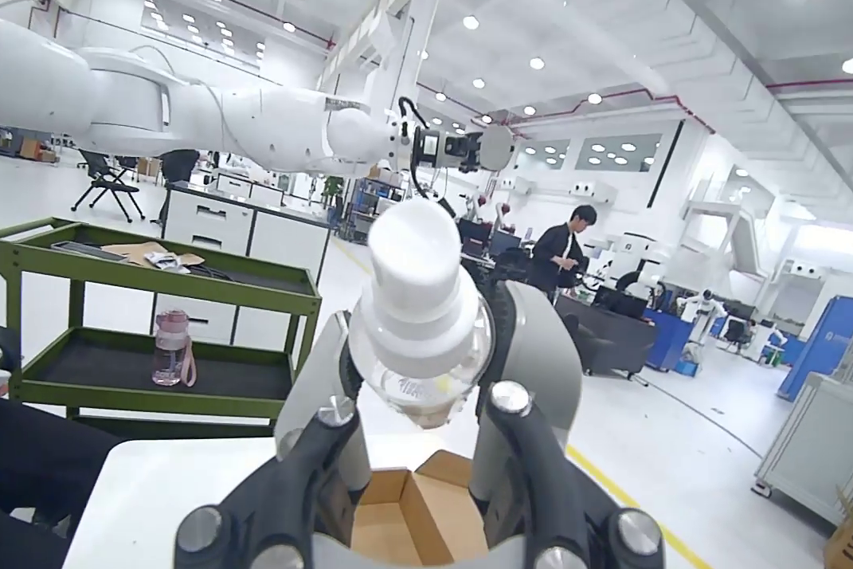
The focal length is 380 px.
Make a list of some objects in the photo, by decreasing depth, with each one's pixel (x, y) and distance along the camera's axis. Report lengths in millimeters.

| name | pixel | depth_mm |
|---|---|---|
| black office chair | [736, 334] | 5576 |
| brown cardboard box | [30, 148] | 4288 |
| black office chair | [103, 176] | 3509 |
| white cabinet | [294, 242] | 1749 |
| white cabinet | [208, 222] | 1570 |
| pink water bottle | [173, 362] | 1018 |

